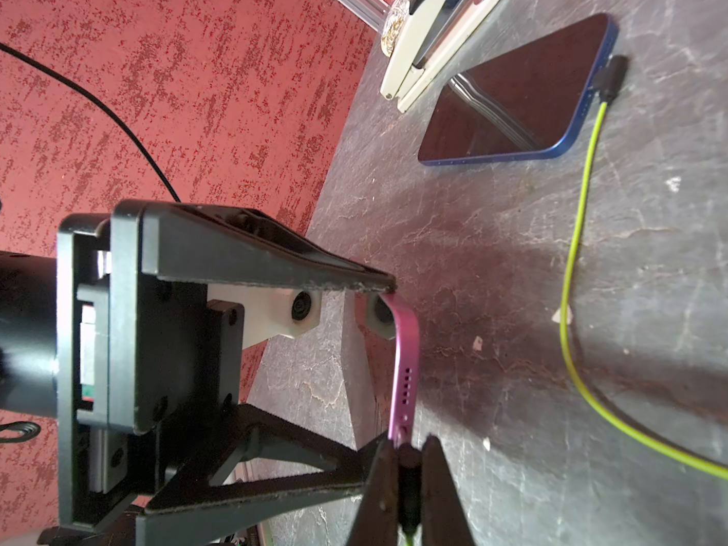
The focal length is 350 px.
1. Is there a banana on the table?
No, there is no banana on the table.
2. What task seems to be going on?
Robot grippers seem to be plugging a cable into a phone or unplugging it.
3. Please verify whether the lens is less than 6 centimeters from the phone seen at x=406, y=357. Answer yes or no.
no
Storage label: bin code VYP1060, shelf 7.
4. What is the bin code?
The bin code is VYP1060.
5. What distance is the plug seen at x=409, y=489 from the camera at?
8.1 centimeters
6. Check if pixel x=472, y=109 is closer to camera than pixel x=330, y=220. Answer yes or no.
yes
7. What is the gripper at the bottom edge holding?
A black cable plug
8. How far back from the lens is pixel x=664, y=89?
12.5 centimeters
